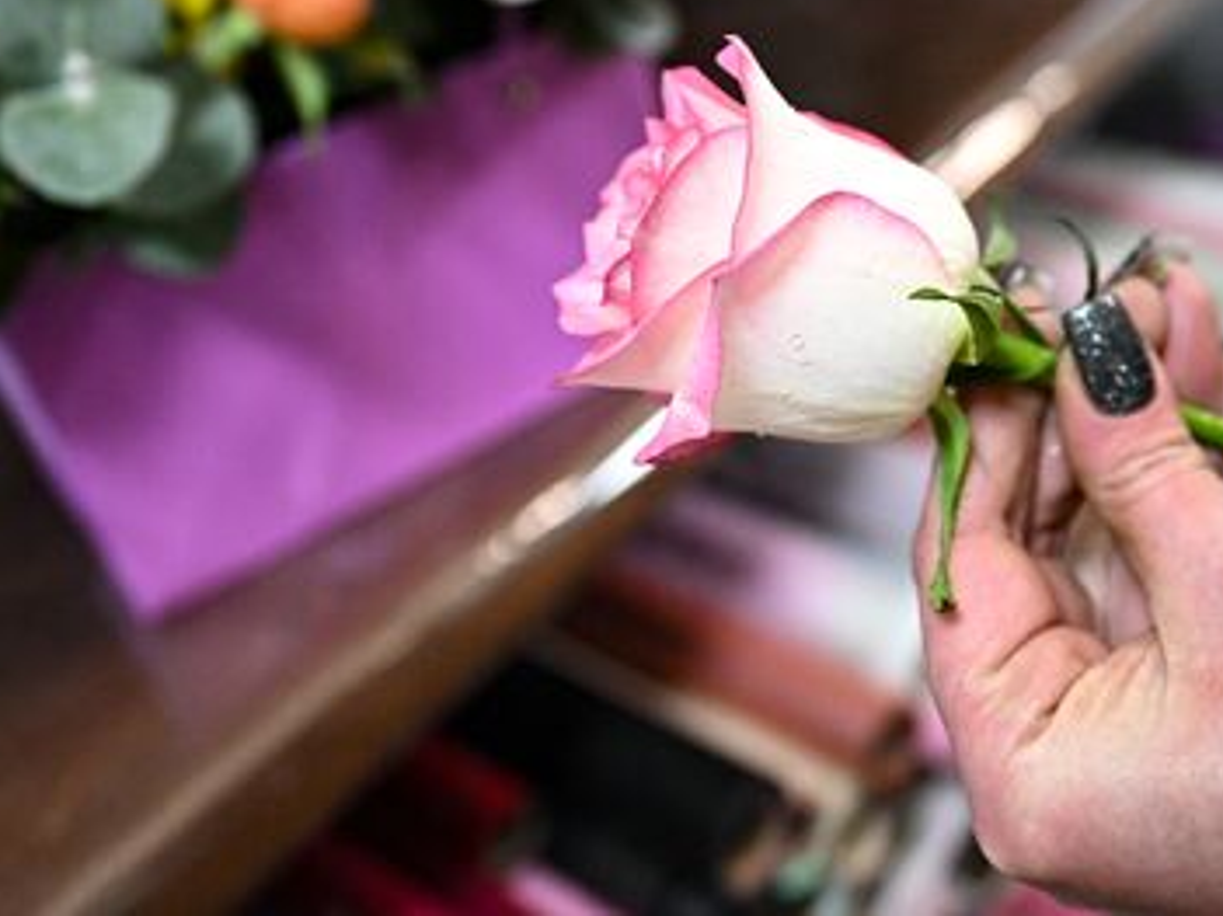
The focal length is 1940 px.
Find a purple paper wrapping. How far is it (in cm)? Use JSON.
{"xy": [322, 325], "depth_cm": 44.0}
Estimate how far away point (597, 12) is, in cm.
45.4
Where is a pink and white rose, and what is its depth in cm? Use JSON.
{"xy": [768, 273], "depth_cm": 25.2}
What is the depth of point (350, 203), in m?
0.433
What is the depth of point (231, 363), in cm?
42.5
